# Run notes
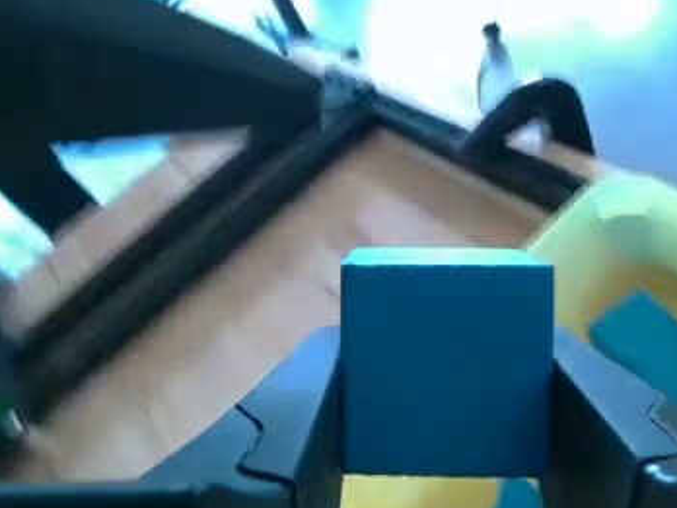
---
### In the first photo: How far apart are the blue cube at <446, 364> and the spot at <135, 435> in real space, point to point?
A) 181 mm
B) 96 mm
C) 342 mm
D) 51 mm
C

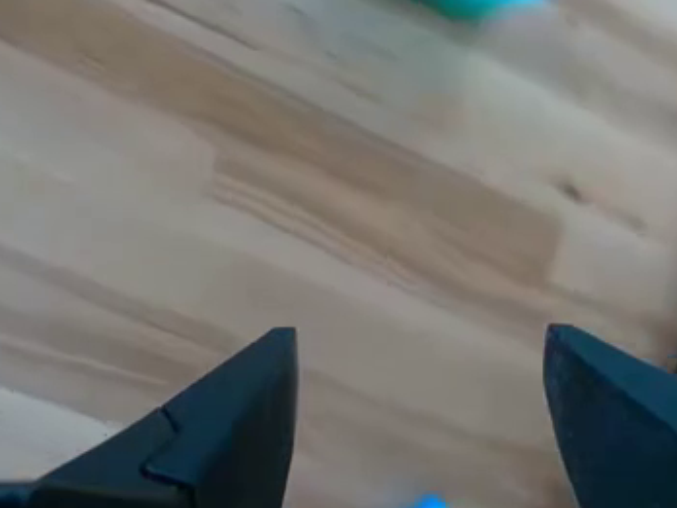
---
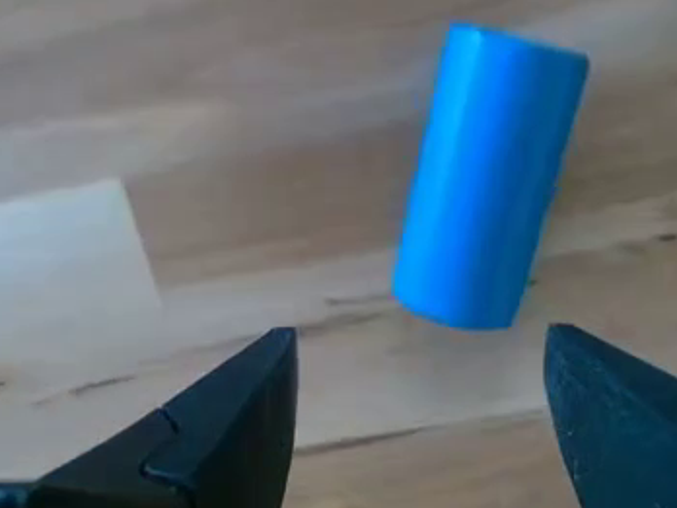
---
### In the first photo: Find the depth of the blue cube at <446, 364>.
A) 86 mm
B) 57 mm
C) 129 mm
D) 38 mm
A

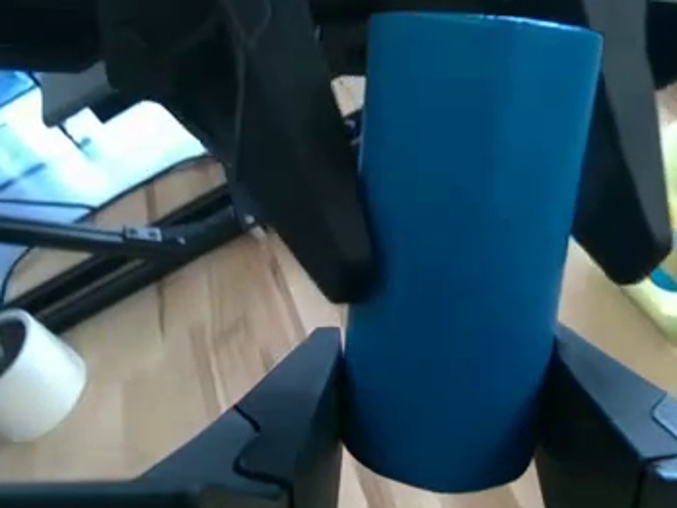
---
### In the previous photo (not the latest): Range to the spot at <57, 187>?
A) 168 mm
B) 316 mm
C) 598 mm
A

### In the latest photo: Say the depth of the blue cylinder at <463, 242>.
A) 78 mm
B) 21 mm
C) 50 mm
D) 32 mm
A

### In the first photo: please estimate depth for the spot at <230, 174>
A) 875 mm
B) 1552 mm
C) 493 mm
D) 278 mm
C

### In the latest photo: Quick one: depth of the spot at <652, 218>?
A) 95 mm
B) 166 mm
A

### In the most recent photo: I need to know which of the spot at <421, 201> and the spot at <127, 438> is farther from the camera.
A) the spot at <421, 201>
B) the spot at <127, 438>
B

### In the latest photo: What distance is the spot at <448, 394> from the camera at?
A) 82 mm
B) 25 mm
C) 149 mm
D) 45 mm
A

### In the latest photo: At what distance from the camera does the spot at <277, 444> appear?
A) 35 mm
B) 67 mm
B

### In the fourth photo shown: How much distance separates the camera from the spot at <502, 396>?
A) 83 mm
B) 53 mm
A

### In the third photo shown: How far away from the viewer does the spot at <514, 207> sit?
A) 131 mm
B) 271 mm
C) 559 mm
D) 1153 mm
A

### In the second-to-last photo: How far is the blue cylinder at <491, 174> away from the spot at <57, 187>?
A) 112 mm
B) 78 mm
A

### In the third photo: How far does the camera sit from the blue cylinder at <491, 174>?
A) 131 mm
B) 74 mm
A

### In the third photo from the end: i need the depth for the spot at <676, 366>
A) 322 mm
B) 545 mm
A

